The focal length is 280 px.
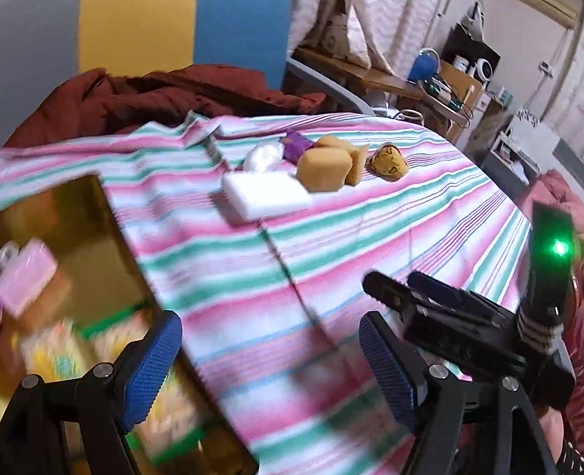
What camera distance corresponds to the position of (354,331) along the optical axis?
229 millimetres

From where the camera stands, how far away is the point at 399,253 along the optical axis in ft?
1.05

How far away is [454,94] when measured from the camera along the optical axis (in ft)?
5.09

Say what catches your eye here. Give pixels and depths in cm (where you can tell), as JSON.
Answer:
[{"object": "striped tablecloth", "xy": [367, 237], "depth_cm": 32.4}, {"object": "dark red cloth", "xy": [167, 97], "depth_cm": 43.6}, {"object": "white foam block", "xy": [267, 194], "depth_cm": 28.3}, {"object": "wooden shelf", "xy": [385, 79]}, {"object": "chair", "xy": [140, 20], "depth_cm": 54.9}, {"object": "white crumpled packet", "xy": [261, 157], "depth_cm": 32.6}]

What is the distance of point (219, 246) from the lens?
0.817 ft

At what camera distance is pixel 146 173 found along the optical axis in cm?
29.3

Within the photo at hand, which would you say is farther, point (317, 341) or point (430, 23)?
point (430, 23)

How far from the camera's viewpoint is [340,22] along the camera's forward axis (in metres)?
0.97

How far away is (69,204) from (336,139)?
358mm

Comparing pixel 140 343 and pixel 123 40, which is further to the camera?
pixel 123 40

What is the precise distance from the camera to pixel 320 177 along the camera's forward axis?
1.105ft

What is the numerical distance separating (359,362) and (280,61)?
3.419ft

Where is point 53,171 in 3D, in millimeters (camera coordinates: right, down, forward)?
(-308, -87, 255)

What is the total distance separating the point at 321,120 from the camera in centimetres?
48.1

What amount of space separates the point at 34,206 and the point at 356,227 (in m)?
0.35

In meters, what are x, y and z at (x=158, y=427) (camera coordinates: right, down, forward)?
(-0.076, 0.113, 0.122)

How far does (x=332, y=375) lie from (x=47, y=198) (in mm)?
293
